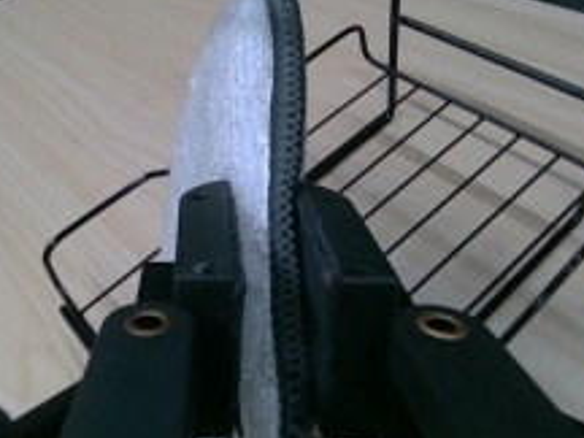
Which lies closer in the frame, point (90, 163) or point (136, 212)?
point (136, 212)

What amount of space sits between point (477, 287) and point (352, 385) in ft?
0.65

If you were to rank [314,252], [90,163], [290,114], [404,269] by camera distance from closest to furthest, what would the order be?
1. [314,252]
2. [290,114]
3. [404,269]
4. [90,163]

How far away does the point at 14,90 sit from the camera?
0.39 metres

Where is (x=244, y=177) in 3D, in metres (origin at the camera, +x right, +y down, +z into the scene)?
(-0.009, -0.008, 0.107)

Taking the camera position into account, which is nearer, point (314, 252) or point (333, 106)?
point (314, 252)

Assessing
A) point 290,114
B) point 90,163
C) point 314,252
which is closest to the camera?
point 314,252

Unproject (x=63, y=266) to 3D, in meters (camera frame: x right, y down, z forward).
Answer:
(-0.118, 0.025, 0.292)

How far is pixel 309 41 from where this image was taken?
0.38 meters

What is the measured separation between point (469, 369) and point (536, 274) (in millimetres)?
215

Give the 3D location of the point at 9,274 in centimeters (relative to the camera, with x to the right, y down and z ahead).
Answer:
(-14.8, 3.0, 29.2)

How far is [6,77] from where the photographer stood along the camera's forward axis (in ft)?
1.31

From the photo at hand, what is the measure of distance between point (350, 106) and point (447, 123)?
0.05 metres

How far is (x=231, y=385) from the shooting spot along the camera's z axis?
0.08 m

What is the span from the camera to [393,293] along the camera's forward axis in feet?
0.25

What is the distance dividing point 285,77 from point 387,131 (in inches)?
8.47

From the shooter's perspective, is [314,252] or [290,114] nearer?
[314,252]

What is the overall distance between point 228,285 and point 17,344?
0.764 ft

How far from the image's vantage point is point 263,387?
8.3cm

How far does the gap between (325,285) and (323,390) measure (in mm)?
14

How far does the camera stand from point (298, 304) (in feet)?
0.29

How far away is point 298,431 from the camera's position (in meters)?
0.08

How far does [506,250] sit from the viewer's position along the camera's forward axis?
0.894 ft
